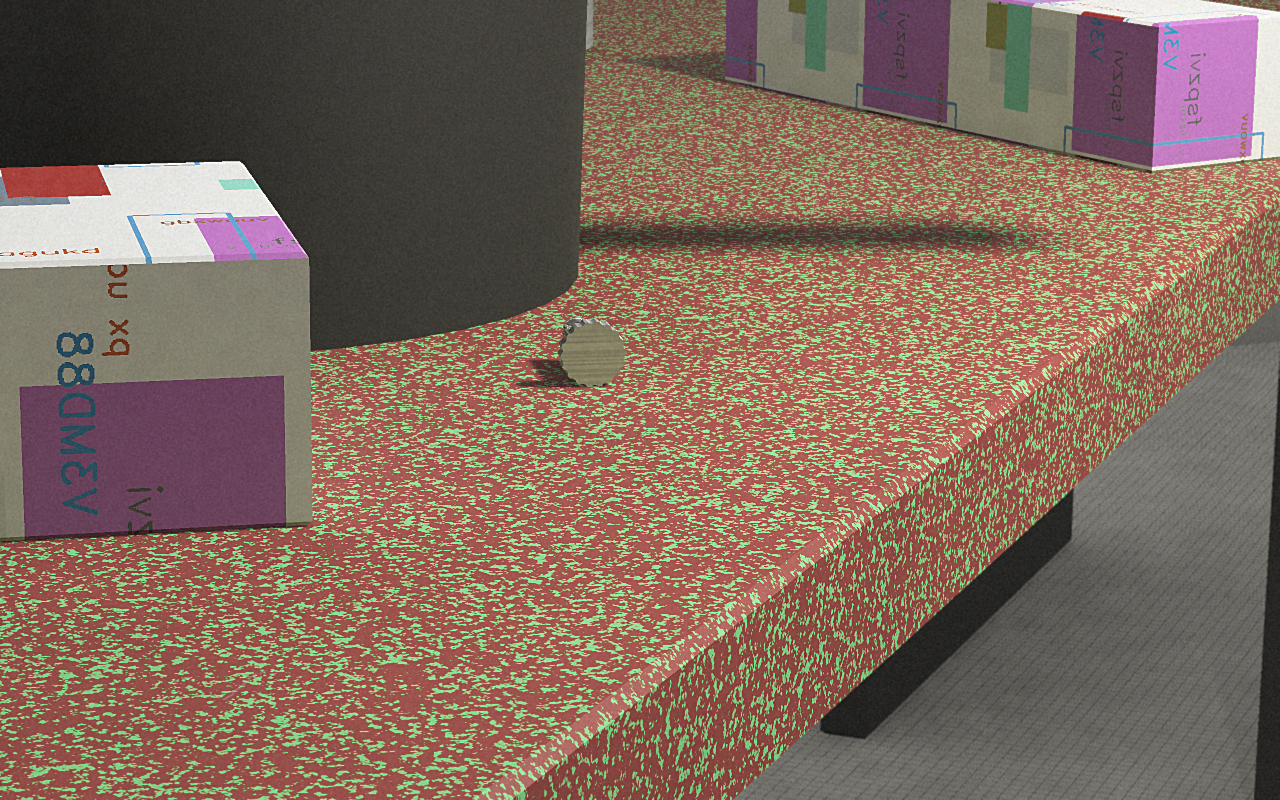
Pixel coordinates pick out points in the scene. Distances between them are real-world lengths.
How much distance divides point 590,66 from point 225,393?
51.9cm

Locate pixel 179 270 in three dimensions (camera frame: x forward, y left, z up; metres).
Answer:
(0.482, 0.068, 0.019)

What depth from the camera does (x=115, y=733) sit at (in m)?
0.40

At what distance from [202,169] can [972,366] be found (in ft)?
0.49

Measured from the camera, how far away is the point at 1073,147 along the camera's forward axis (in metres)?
0.84

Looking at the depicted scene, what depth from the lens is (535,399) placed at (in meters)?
0.58

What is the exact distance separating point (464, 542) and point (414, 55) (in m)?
0.15

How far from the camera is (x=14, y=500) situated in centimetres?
48.4

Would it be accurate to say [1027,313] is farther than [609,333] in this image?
Yes

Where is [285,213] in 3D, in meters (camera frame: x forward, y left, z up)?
(0.603, 0.066, 0.034)

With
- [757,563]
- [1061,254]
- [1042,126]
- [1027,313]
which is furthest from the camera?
[1042,126]

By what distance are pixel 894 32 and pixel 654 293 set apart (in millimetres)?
250

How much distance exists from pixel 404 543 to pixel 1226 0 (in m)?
0.76

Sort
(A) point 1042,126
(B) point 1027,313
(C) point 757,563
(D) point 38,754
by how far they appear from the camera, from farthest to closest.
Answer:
1. (A) point 1042,126
2. (B) point 1027,313
3. (C) point 757,563
4. (D) point 38,754

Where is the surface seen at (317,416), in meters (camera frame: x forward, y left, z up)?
(0.563, 0.056, -0.003)

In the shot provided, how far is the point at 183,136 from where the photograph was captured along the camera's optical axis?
595 mm

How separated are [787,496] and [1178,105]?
0.33m

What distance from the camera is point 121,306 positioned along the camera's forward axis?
48.1 cm

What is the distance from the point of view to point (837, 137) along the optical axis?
866 millimetres

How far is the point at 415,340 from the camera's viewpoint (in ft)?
2.04

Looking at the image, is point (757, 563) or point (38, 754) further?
point (757, 563)

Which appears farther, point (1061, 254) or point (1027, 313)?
point (1061, 254)

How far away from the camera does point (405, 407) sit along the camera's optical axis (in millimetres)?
570
